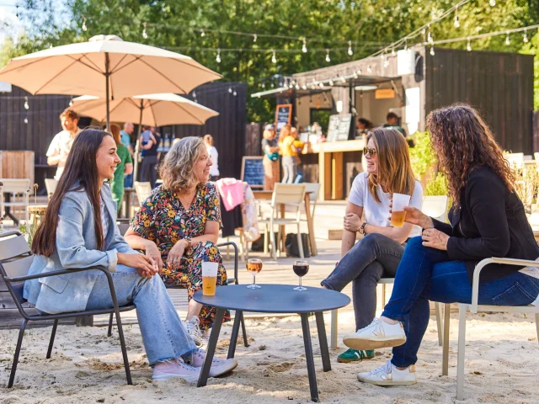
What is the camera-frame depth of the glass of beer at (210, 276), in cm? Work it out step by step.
Opposite edges: (209, 261), (209, 296)
Physical size across the view ≈ 15.2 cm
Apparent size = 296 − 261 = 35 px
Focal length ≈ 770 px
Depth = focal length × physical size ÷ apparent size = 770 × 15.2 ÷ 35 = 334.4 cm
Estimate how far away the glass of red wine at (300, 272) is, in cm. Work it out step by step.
Opposite edges: (300, 260), (300, 290)
Physical size across the view ≈ 14.8 cm
Apparent size = 290 − 260 = 30 px
Depth = focal length × physical size ÷ apparent size = 770 × 14.8 ÷ 30 = 379.9 cm
